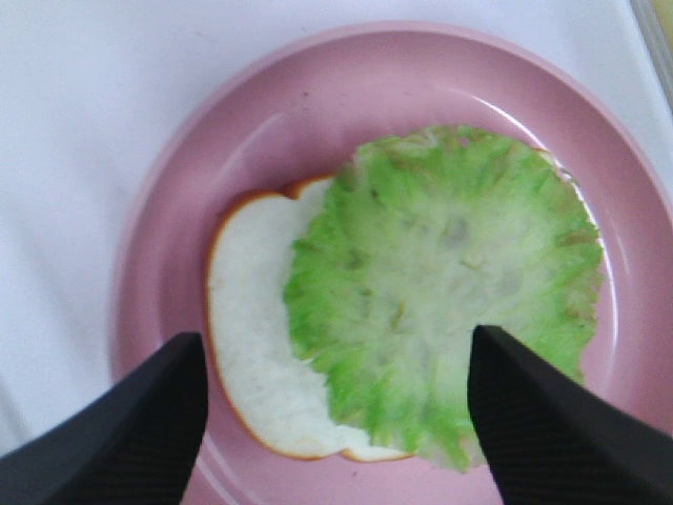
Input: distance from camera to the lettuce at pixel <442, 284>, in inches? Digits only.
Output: 7.0
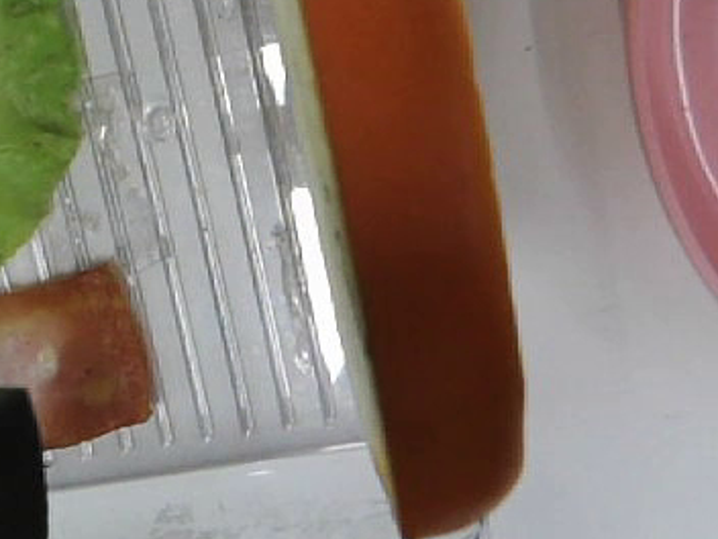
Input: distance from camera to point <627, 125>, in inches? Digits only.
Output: 9.6
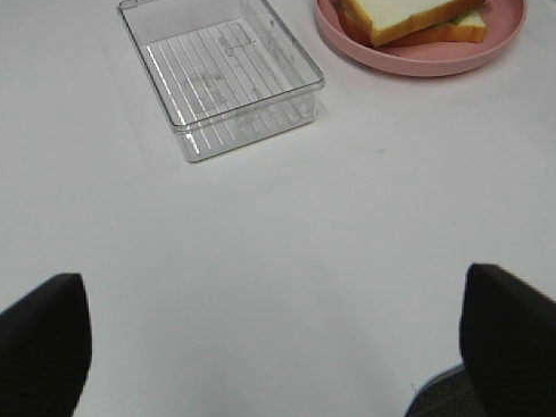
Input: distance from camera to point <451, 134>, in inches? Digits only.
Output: 18.8
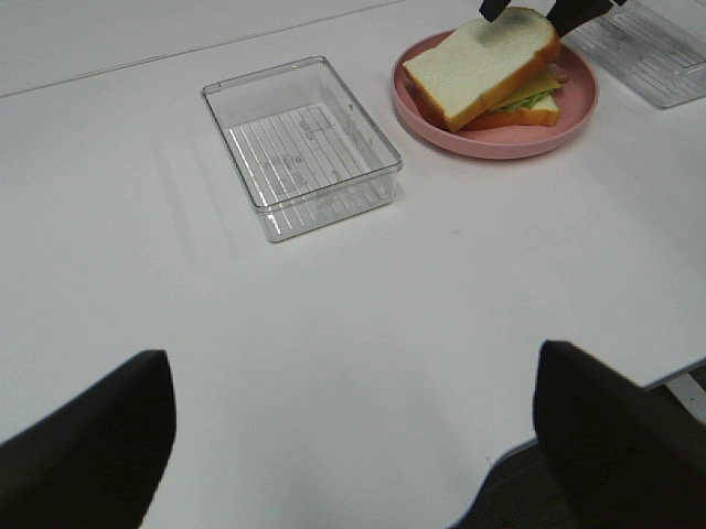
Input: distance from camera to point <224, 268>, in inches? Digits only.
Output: 17.8
